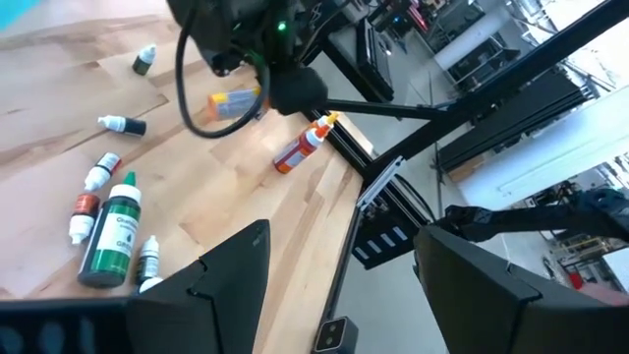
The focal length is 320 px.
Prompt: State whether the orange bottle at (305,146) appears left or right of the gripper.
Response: left

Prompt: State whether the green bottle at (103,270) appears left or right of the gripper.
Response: left

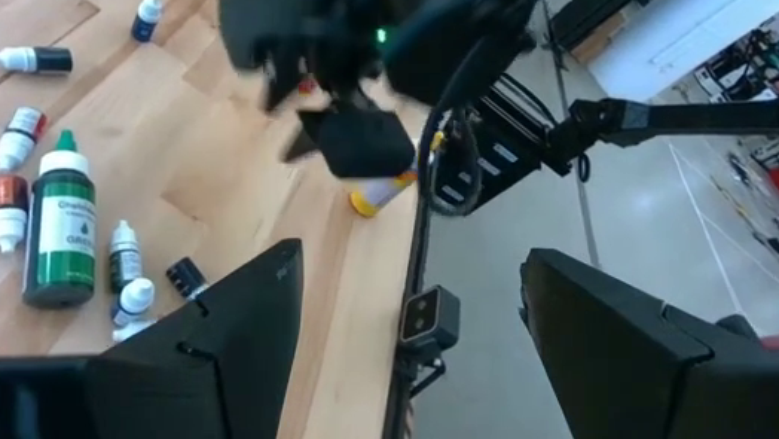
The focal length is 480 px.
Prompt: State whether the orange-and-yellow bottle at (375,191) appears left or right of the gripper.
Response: left

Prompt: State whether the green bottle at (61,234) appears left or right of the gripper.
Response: left

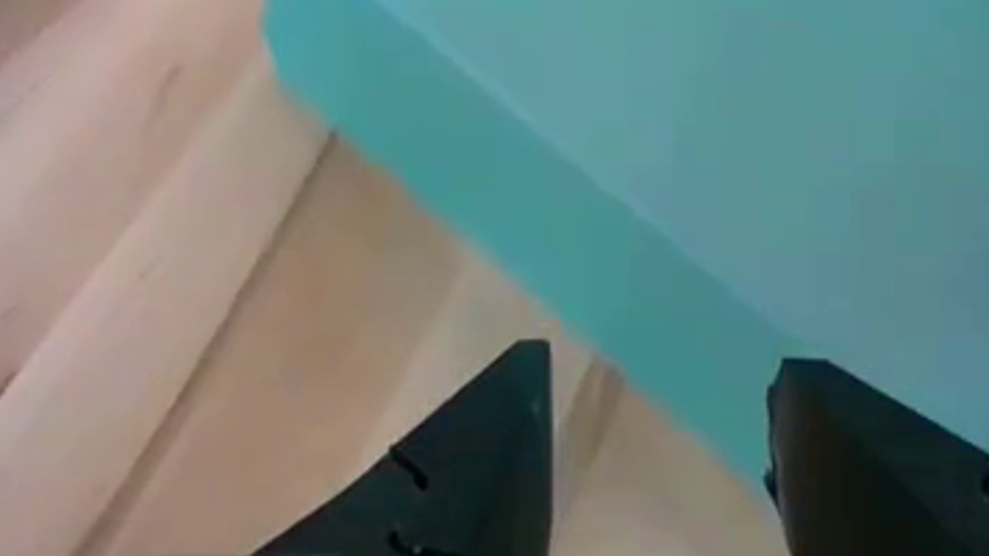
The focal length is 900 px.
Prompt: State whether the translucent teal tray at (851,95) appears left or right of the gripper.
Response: right

